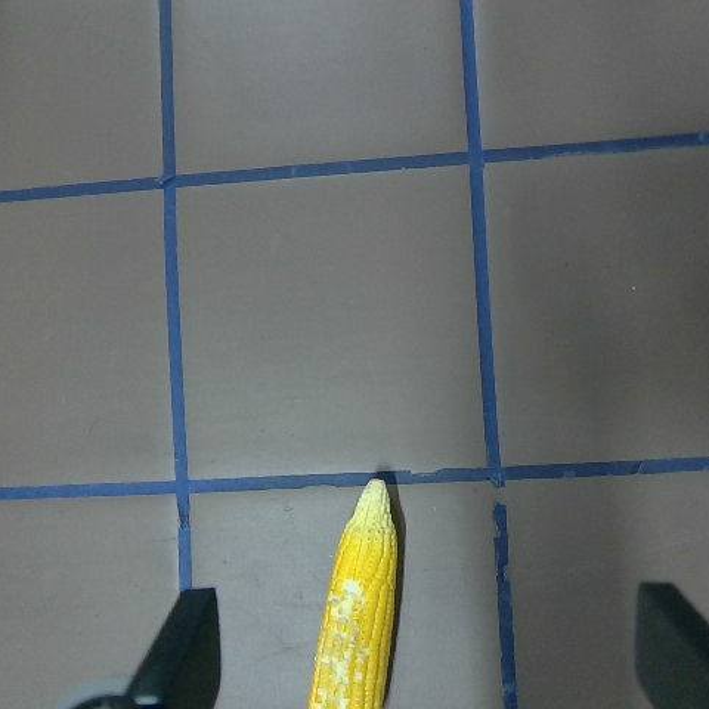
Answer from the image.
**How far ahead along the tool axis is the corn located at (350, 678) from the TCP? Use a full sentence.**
Moving straight along its axis, the tool tip reaches the level of the corn located at (350, 678) after 28.9 cm.

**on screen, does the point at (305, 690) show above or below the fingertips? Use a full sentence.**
In the image, the point at (305, 690) is below the fingertips.

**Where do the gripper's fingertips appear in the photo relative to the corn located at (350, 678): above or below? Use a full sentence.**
The gripper's fingertips appear above the corn located at (350, 678) in the photo.

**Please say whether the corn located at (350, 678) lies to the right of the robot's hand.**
no

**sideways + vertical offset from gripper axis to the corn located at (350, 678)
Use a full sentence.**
To line the gripper up with the corn located at (350, 678) in its own frame, it should move 2.5 cm left and 19.4 cm down.

